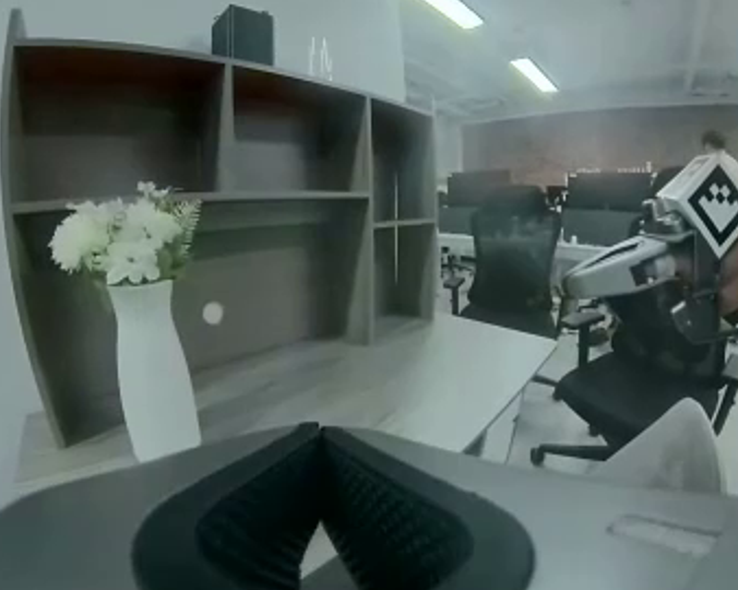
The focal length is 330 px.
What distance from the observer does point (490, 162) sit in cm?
545.1

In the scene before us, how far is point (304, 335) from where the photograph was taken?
0.802 m

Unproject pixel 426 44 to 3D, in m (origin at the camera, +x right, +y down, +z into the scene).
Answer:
(0.756, -2.847, 3.233)

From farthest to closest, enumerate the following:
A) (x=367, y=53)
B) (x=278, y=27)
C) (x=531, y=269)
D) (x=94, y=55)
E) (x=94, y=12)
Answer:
(x=531, y=269), (x=367, y=53), (x=278, y=27), (x=94, y=12), (x=94, y=55)

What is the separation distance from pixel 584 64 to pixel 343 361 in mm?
5183

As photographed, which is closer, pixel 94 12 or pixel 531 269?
pixel 94 12

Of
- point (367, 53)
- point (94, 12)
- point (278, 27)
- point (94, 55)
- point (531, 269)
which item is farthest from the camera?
point (531, 269)

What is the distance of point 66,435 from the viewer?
0.340m

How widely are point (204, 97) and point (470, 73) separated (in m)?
4.727

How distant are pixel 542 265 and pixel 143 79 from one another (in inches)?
79.34

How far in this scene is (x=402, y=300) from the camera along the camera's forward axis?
3.320 ft

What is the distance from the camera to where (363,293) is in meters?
0.756

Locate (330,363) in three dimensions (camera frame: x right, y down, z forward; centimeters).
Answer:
(-7.8, 14.5, 68.5)

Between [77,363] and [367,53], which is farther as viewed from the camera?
[367,53]

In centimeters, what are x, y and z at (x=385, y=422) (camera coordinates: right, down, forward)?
(2.8, 19.6, 49.7)

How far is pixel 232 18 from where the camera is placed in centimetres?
41.8

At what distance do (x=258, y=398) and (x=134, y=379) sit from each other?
0.243m

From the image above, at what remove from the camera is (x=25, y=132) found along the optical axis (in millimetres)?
304

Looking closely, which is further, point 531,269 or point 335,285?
point 531,269

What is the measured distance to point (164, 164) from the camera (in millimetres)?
485

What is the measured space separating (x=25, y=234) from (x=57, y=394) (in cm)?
23.4

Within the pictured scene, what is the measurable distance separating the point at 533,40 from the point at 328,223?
4114mm

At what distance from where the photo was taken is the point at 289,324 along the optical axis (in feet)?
2.505
